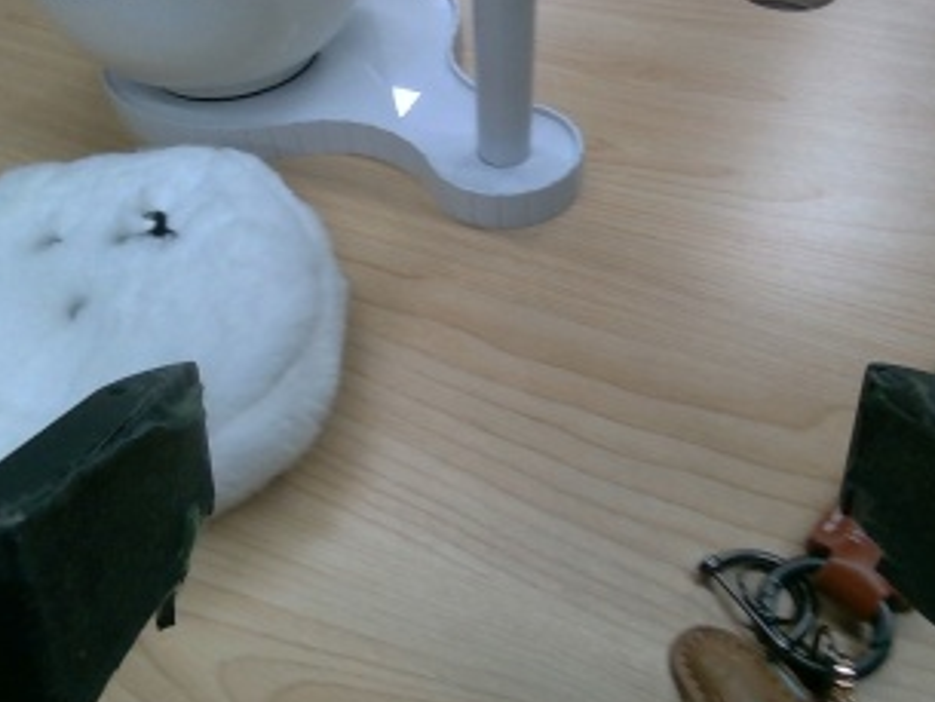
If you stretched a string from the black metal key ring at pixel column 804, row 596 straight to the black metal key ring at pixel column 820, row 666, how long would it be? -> The distance is about 0.016 meters.
